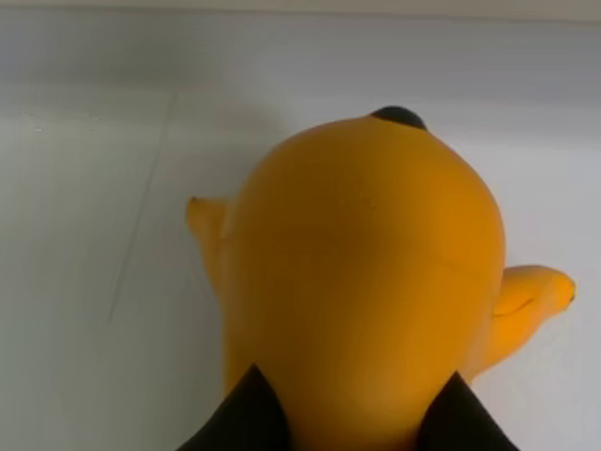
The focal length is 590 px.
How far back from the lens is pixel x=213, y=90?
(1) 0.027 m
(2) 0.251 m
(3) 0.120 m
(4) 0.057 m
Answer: (2)
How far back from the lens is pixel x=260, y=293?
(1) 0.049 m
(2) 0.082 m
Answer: (2)
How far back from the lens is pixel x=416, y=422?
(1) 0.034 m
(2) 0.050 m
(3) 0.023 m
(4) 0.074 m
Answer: (4)
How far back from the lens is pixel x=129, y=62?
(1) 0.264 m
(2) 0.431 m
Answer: (1)
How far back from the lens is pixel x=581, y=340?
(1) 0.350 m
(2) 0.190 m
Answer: (2)
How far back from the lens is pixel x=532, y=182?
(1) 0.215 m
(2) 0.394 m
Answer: (1)
